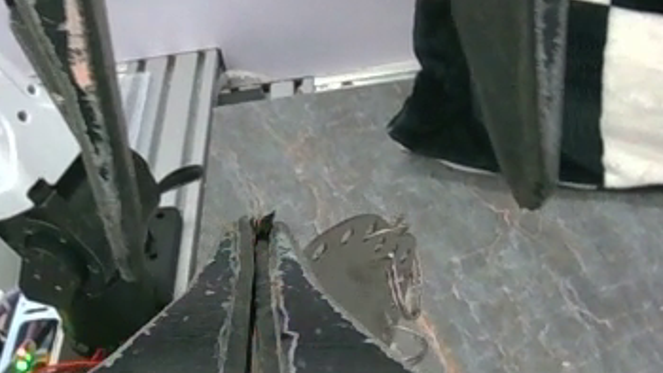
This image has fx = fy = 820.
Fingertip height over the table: 32 cm.
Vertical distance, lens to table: 43 cm.
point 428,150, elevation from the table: 2 cm.
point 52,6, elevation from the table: 36 cm.
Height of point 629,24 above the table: 13 cm.
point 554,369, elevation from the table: 0 cm.
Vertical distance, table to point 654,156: 4 cm.
